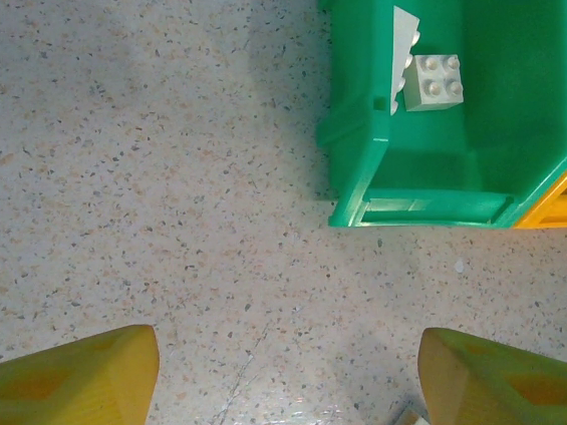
distance from camera to point [262, 303]? (Unit: m) Format: JSON -> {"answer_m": 0.238}
depth from camera for point [195, 158]
(Unit: m) Format: JSON -> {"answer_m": 0.230}
How far apart are point [560, 306] and point [111, 287] in real space, point to point? (Unit: m) Format: JSON -> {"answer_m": 0.316}
